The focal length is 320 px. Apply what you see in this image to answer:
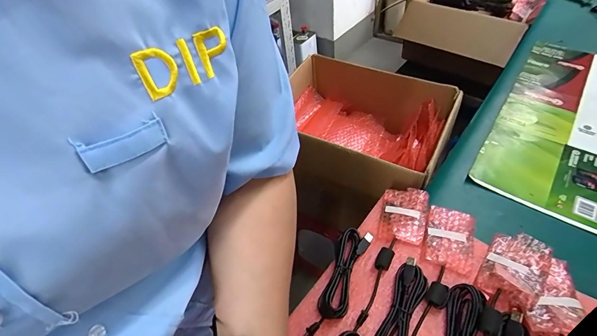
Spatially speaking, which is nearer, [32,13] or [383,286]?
[32,13]

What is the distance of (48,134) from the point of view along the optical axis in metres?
0.123

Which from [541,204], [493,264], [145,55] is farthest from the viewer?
[541,204]

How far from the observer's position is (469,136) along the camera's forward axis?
674 millimetres

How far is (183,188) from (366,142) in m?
0.676

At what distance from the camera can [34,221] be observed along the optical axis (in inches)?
5.04

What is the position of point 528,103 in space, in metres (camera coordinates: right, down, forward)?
(0.538, -0.151, 0.736)

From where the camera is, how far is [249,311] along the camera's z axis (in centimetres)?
29.5

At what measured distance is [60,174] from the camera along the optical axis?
0.129 metres

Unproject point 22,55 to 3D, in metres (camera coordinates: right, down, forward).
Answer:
(-0.101, -0.041, 0.115)

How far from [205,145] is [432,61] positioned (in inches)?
52.80

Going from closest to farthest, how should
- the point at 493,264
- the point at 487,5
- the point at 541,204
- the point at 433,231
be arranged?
the point at 493,264
the point at 433,231
the point at 541,204
the point at 487,5

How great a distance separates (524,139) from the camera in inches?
26.17

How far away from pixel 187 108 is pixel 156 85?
18 mm

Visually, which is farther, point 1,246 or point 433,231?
point 433,231

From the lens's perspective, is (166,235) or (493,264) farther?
(493,264)

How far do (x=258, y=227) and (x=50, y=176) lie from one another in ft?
0.626

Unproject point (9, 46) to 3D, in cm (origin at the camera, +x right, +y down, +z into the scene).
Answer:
(-10.3, -4.3, 11.3)

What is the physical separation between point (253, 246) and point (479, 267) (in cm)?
36.5

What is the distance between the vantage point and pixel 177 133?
15.7cm

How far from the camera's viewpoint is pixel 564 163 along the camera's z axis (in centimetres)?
62.1

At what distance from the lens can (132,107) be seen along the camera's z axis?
0.463 ft

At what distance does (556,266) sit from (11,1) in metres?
0.604
